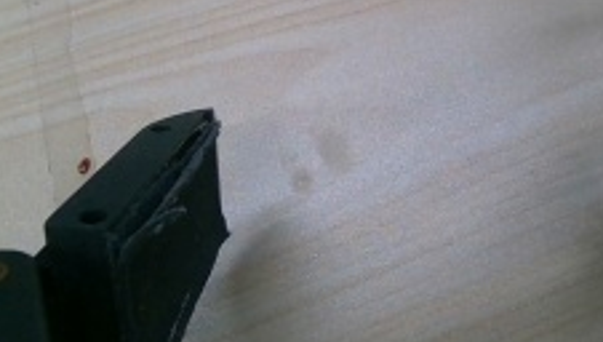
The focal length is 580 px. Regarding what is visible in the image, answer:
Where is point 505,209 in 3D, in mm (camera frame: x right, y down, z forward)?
(41, 8, 113)

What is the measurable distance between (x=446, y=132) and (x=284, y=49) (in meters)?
0.04

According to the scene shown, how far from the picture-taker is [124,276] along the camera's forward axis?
7.1 cm

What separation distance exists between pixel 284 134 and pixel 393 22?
0.123 feet

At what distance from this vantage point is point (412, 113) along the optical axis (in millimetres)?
124

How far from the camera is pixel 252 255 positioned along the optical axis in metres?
0.12

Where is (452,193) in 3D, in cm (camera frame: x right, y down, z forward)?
(3.1, 0.5, 11.6)

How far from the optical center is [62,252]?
7.1 cm

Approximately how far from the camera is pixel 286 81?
0.435ft

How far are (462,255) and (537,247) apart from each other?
15 mm

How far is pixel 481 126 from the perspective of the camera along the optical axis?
120 millimetres

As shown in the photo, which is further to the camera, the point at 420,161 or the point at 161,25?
the point at 161,25

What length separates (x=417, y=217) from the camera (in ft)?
0.38

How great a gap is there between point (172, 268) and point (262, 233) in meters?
0.04

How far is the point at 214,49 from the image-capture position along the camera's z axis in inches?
5.48

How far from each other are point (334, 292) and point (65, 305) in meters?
0.05

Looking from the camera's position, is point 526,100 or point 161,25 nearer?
point 526,100

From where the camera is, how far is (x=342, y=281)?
0.375 ft

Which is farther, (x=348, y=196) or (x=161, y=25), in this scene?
(x=161, y=25)

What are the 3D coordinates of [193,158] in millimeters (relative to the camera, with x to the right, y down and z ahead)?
(-15, -2, 88)
